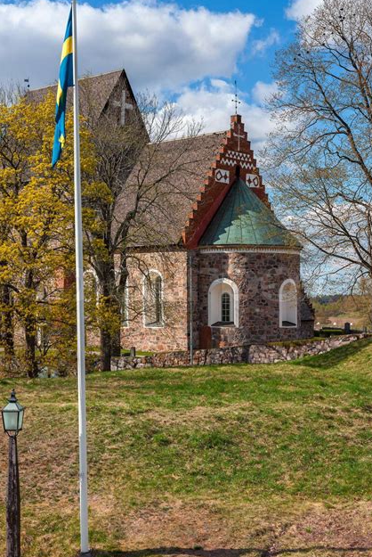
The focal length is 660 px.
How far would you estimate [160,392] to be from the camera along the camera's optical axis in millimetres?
18968

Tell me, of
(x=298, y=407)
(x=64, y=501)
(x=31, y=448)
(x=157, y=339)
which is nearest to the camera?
(x=64, y=501)

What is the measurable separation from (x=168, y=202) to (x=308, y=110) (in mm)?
6945

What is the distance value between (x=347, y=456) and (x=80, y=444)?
6.65 m

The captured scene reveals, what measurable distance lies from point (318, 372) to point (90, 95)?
14.9 m

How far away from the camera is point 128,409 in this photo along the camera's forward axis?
53.2ft

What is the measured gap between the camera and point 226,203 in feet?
107

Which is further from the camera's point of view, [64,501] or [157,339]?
[157,339]

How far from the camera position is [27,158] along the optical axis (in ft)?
72.8

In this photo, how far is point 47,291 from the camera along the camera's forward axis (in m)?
24.2

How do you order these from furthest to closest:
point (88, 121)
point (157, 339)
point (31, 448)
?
1. point (157, 339)
2. point (88, 121)
3. point (31, 448)

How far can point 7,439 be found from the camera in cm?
1427

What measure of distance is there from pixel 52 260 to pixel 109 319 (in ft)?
9.07

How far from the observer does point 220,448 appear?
14.1 meters

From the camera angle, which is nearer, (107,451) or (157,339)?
(107,451)

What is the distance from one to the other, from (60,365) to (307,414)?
32.0 ft

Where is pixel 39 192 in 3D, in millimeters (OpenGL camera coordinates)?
(-4490, 2620, -20311)

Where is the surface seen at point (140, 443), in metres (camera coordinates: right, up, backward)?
(-0.98, -3.53, -14.19)

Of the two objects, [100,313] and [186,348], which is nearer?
[100,313]

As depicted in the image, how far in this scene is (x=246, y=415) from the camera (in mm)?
15863

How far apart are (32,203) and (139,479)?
1084cm

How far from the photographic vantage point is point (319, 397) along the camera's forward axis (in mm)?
17633

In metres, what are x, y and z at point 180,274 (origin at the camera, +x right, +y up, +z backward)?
(-0.28, 0.17, -31.48)
